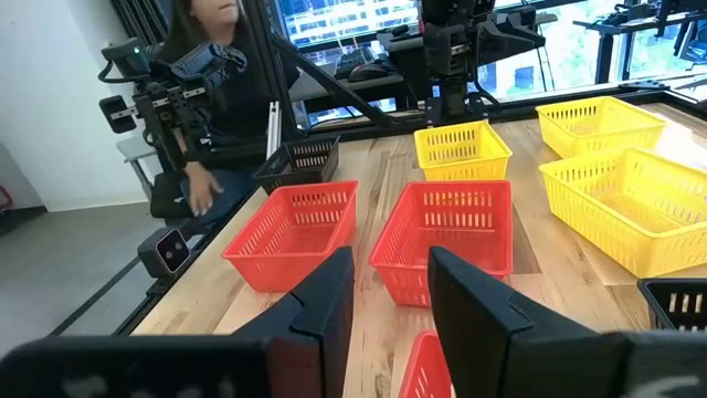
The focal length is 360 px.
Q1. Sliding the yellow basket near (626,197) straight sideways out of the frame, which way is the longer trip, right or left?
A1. Left

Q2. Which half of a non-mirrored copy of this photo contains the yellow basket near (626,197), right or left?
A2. Right

